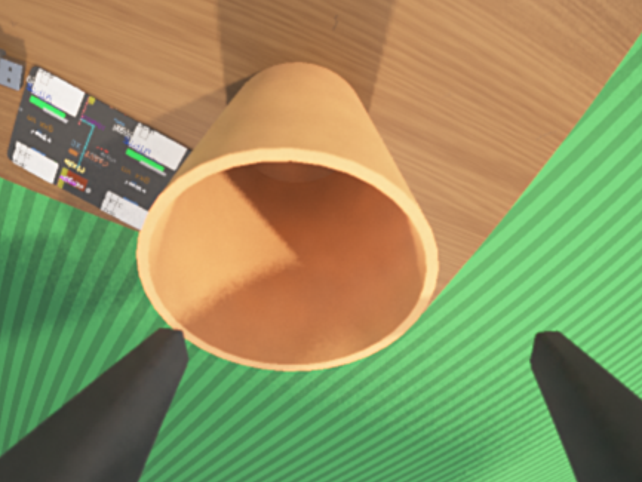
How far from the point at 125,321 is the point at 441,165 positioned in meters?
0.202

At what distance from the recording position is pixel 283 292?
6.76 inches

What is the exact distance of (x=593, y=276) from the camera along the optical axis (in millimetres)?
262

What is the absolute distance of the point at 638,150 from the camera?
8.09 inches

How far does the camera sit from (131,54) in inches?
6.91

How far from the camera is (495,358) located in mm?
308

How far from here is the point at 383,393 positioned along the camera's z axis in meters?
0.330

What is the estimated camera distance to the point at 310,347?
157 mm

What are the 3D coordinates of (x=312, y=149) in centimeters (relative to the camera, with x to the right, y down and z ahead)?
(-0.2, -2.0, 10.5)

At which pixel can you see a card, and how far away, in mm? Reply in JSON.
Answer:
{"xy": [92, 149], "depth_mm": 202}

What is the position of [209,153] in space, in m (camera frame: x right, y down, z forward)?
(-0.026, -0.020, 0.111)

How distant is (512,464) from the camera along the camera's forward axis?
1.428 ft

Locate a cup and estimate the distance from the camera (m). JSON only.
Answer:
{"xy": [289, 230], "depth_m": 0.192}
